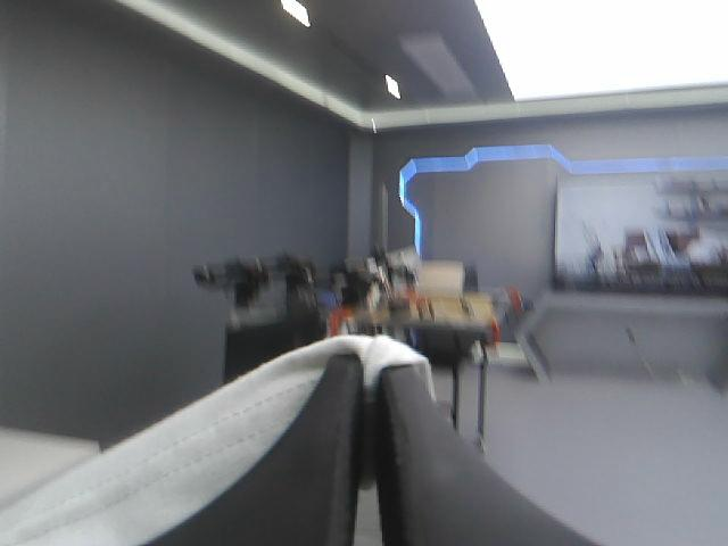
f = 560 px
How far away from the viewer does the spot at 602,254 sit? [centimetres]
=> 495.6 centimetres.
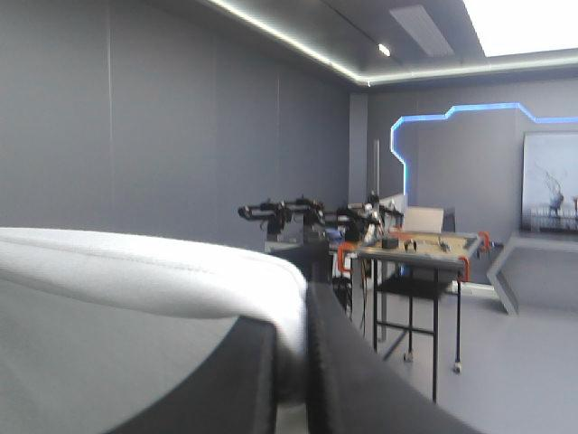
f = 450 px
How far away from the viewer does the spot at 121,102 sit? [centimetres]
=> 277.1 centimetres.
